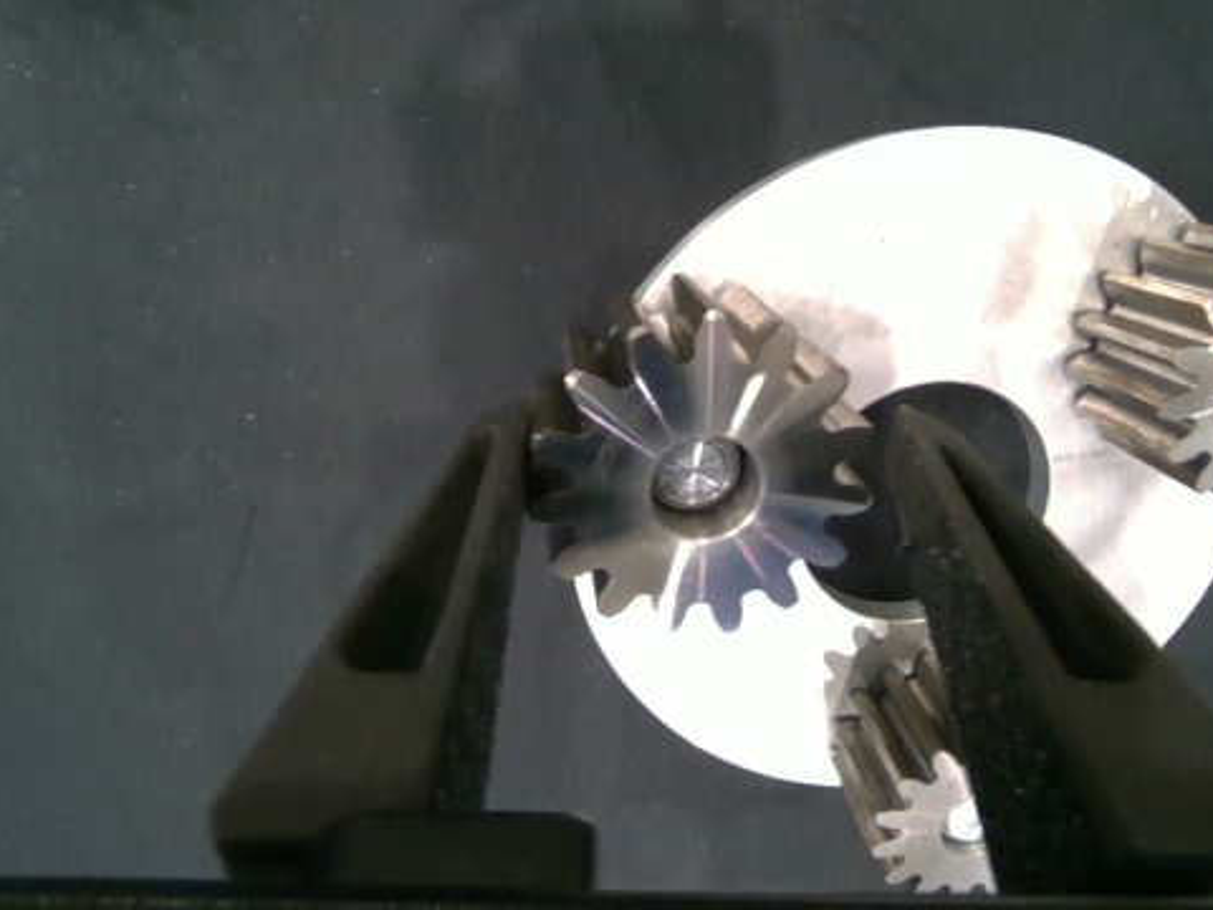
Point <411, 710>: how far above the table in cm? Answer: about 9 cm
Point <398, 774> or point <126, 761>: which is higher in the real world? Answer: point <398, 774>
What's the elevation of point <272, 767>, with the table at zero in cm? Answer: about 9 cm
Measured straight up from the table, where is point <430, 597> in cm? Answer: about 7 cm
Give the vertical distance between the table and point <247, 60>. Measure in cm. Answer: about 0 cm
